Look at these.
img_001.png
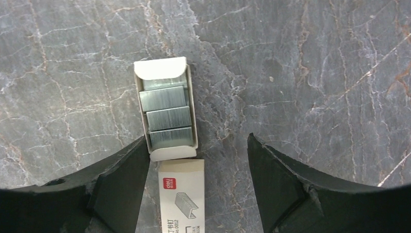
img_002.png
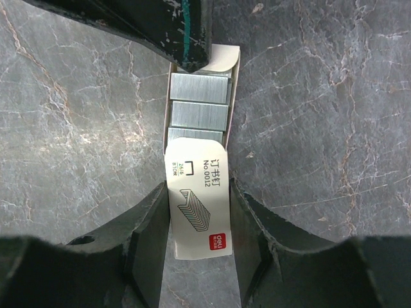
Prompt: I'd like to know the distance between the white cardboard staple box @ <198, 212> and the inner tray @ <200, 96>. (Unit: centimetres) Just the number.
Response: 5.6

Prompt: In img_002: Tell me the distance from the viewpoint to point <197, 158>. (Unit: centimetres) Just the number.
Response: 13.2

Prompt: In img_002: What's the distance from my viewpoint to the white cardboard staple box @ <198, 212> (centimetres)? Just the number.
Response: 13.6

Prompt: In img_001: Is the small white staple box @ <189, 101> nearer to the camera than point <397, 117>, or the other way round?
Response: small white staple box @ <189, 101>

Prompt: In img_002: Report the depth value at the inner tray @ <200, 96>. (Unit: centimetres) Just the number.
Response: 13.1

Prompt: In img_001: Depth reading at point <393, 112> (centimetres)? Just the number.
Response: 16.2

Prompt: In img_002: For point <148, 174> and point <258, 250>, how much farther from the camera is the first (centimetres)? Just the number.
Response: 8.4

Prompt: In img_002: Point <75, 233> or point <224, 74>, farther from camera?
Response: point <75, 233>

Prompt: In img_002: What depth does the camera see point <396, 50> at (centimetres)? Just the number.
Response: 14.0

